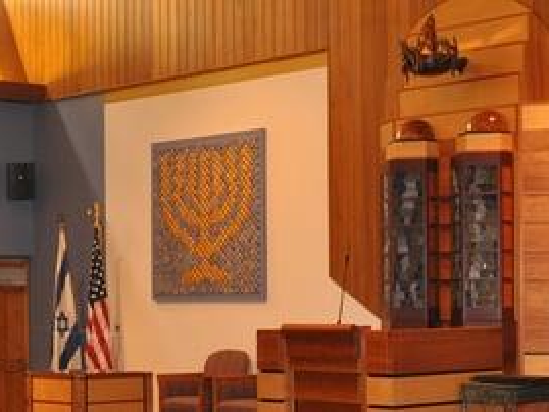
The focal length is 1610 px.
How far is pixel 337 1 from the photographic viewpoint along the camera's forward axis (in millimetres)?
12132

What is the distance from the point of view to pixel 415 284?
1097 cm

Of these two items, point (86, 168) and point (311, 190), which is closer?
point (311, 190)

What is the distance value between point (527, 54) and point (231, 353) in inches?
140

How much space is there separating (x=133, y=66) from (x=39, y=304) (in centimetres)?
260

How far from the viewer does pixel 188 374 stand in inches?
499

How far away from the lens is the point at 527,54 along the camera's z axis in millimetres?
10752

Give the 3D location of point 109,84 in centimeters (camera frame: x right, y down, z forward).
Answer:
(-147, -108, 1424)

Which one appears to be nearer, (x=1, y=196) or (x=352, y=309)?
(x=352, y=309)

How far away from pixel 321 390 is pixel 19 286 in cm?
608

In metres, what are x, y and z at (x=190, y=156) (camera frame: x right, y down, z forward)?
(-0.70, -0.42, 13.42)

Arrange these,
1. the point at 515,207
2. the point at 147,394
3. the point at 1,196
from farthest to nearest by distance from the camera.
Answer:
1. the point at 1,196
2. the point at 147,394
3. the point at 515,207

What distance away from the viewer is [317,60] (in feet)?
40.6

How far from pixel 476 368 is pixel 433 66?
85.0 inches

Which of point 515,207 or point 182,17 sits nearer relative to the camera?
point 515,207

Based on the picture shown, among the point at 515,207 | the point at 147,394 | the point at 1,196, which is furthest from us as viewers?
the point at 1,196

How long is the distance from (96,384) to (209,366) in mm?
995

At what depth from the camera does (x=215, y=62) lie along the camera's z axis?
1312 cm

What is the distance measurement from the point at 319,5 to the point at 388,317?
260cm

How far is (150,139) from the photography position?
45.7ft

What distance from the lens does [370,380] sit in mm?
9516

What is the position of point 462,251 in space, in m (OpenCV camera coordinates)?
(1.24, 0.30, 10.77)

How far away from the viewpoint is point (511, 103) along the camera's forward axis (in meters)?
10.8
